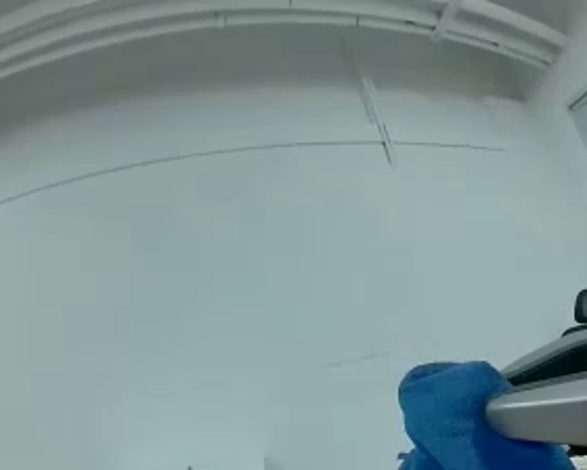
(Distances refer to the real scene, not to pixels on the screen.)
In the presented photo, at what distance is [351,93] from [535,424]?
2054 millimetres

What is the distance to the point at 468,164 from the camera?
184.5 cm

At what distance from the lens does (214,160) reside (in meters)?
1.635

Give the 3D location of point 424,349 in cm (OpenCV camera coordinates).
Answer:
(62.8, 51.5, 135.8)

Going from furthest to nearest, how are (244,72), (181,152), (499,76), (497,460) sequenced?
(499,76), (244,72), (181,152), (497,460)

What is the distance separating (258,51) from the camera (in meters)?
2.010

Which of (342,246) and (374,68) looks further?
(374,68)

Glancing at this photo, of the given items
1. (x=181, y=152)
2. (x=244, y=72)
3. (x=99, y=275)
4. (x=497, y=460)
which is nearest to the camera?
(x=497, y=460)

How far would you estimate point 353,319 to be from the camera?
1379 mm

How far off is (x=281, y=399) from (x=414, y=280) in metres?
0.857

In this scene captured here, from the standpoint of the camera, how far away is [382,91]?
1.982m

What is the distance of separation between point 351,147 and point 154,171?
3.349ft

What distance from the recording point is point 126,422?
3.619 ft

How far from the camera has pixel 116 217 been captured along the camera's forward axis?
147.1 centimetres

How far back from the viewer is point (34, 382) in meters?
1.123

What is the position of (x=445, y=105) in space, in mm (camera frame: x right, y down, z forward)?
(969, -890, 2020)

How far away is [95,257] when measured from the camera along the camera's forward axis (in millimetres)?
1384

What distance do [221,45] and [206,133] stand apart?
75.4 centimetres

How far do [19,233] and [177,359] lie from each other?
110.0 cm

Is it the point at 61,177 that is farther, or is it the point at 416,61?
the point at 416,61

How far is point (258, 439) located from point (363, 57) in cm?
234.3

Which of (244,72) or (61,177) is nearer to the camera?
(61,177)

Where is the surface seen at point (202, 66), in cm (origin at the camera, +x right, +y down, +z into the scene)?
(-54.0, -104.6, 191.8)
